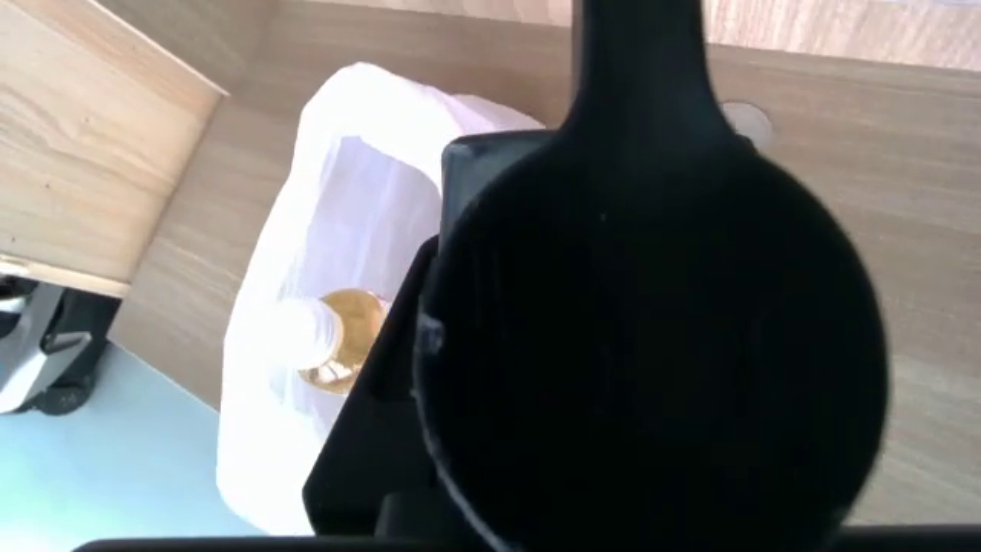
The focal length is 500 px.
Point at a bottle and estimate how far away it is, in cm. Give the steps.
Position in the image: (328, 327)
Edge pixels: (301, 375), (341, 289)
Apparent size = sqrt((341 - 301)**2 + (375 - 289)**2) = 95 px
Physical size ~ 6.2 cm
Distance from the camera = focal length * physical size / apparent size = 500 * 6.2 / 95 = 32.6 cm
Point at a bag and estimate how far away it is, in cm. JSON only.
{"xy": [353, 221], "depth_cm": 43.1}
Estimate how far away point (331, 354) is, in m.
0.30
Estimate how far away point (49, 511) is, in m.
1.41
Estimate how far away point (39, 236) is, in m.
0.53
